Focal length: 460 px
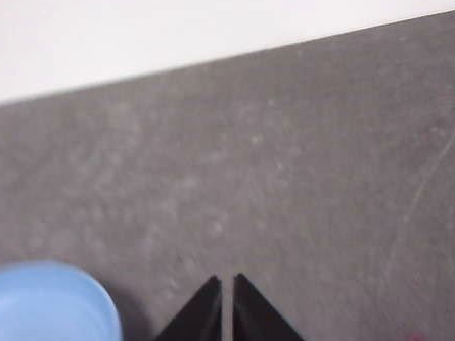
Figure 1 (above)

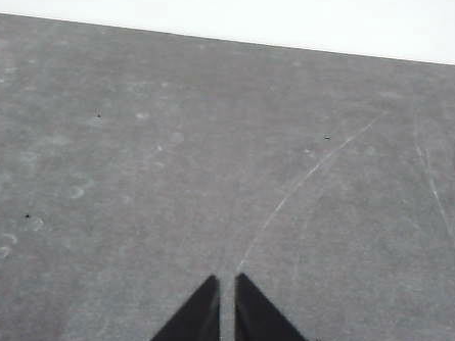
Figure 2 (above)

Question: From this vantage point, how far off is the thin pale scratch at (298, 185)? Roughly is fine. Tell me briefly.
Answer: The depth of the thin pale scratch at (298, 185) is 15 inches.

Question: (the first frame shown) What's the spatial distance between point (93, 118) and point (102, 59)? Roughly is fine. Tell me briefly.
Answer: In the real scene, point (93, 118) and point (102, 59) are separated by 5 inches, point to point.

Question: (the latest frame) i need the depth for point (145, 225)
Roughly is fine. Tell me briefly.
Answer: Along the camera's viewing axis, point (145, 225) is 12 inches out.

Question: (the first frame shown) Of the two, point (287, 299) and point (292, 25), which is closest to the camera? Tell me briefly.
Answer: Depth-wise, of point (287, 299) and point (292, 25), the nearer is point (287, 299).

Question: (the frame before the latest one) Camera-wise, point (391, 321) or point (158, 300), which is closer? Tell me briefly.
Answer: Of point (391, 321) and point (158, 300), the lower depth value goes to point (391, 321).

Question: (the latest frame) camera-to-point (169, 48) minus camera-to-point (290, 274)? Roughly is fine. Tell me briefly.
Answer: The extra depth of point (169, 48) over point (290, 274) is 13 inches.

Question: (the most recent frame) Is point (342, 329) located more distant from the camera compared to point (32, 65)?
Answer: no

